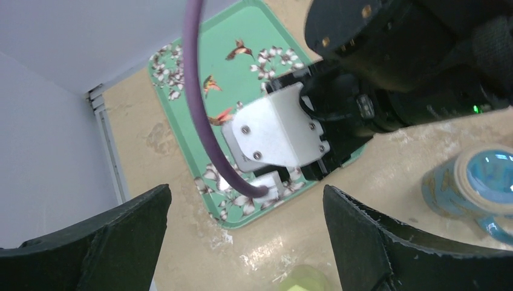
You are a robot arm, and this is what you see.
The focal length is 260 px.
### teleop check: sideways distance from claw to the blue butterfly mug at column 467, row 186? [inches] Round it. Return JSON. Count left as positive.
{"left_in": -10}

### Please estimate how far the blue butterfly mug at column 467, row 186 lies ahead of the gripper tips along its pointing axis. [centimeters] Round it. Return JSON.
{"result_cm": 8}

